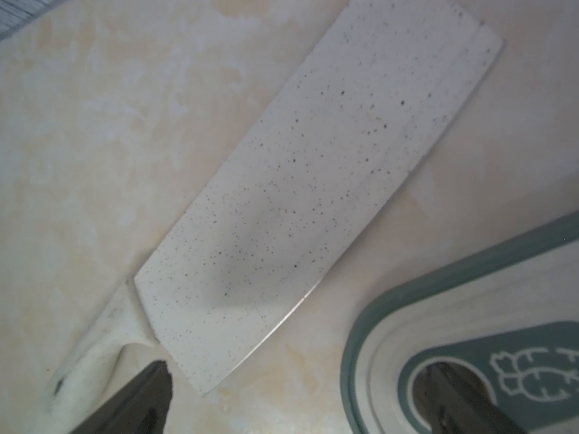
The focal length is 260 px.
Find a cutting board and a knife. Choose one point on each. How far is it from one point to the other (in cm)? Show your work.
Cutting board: at (533, 277), depth: about 9.0 cm
Knife: at (315, 174), depth: about 11.5 cm
Gap in the image plane: about 8.4 cm
Depth gap = 11.5 - 9.0 = 2.5 cm
Distance = sqrt(gap in the image plane^2 + depth gap^2) = sqrt(8.4^2 + 2.5^2) = 8.8 cm
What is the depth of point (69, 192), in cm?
17.3
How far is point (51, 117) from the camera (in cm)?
17.6
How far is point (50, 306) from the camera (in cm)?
18.4
